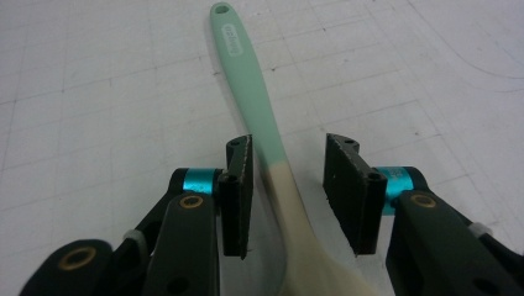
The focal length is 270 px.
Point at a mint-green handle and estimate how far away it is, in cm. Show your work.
Pixel: (237, 56)
Opposite edges: (231, 89), (263, 78)
Apparent span = √((263 − 231)² + (89 − 78)²) = 34 px
True span ≈ 1.6 cm
Depth = focal length × true span ÷ apparent span = 270 × 1.6 ÷ 34 = 12.7 cm
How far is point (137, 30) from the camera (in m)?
0.152
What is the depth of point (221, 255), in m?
0.095
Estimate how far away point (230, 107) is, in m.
0.125
